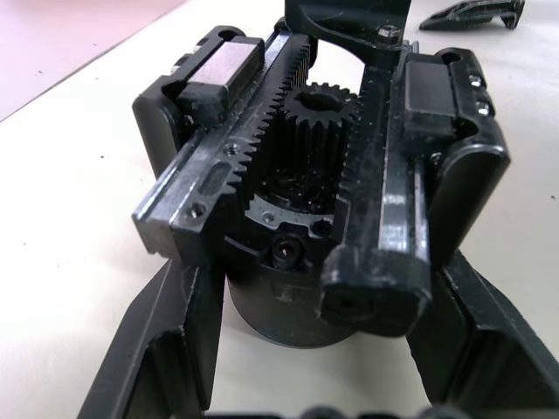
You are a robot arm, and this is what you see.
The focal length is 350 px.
The spot at <65, 299> is further than the spot at <389, 80> by how much? Answer: 0.027 meters
The spot at <21, 276> is further than the spot at <196, 398> by how much? Answer: 0.040 meters
I'd like to know the distance between the spot at <260, 266> and the spot at <21, 276>. Answer: 0.090 meters
What's the z-distance of the spot at <260, 266> from the camera? Answer: 0.064 meters
what depth is the spot at <322, 191> at Answer: 0.076 meters
how far away is the spot at <289, 242> from the camera in this shot Answer: 0.063 meters
